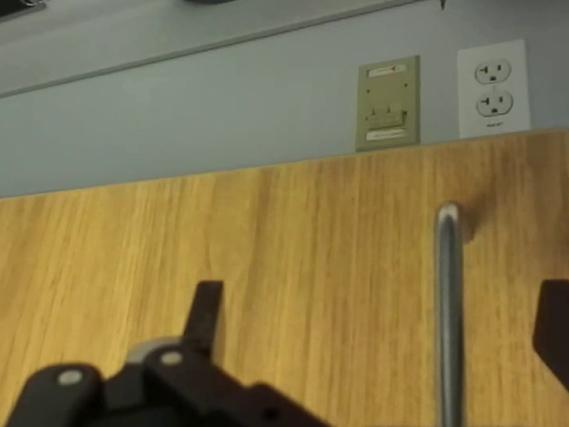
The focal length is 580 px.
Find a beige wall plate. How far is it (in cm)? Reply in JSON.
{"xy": [390, 77], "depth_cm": 68.3}
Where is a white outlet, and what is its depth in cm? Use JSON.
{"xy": [495, 113], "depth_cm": 61.2}
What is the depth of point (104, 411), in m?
0.11
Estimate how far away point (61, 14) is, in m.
0.96
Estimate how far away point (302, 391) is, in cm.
21.7
